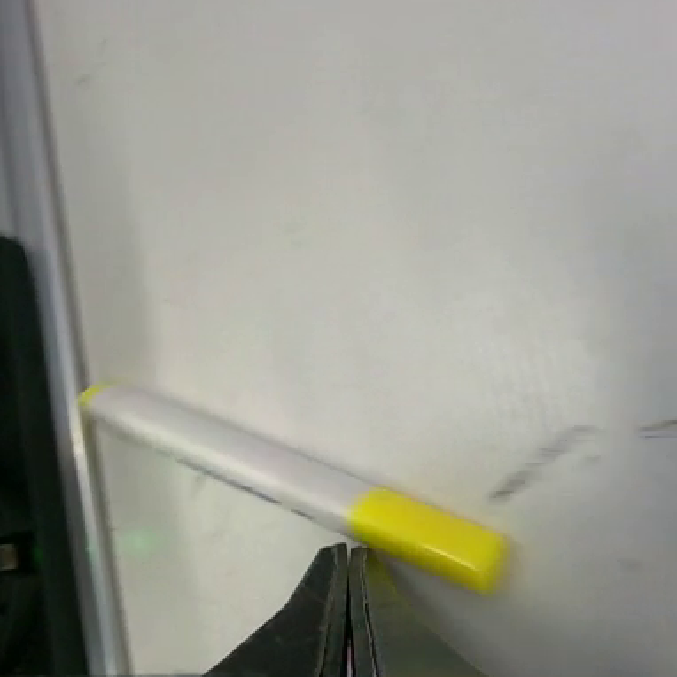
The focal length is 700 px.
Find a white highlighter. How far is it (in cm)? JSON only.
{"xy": [449, 544], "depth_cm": 13.4}
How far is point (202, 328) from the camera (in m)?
0.180
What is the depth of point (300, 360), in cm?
16.4
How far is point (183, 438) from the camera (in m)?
0.177
